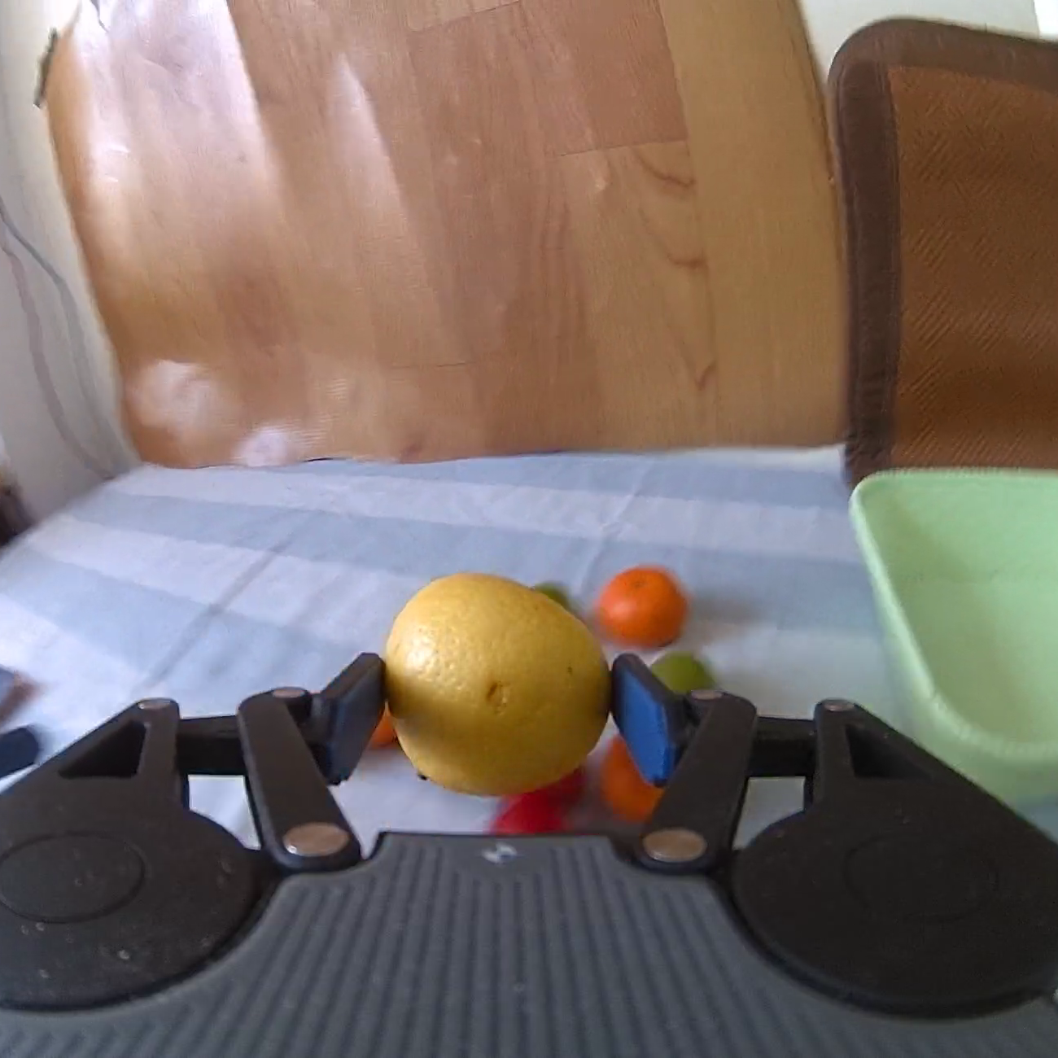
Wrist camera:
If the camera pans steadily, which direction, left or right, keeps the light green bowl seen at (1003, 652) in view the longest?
Right.
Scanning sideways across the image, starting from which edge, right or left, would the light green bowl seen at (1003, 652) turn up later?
Left.
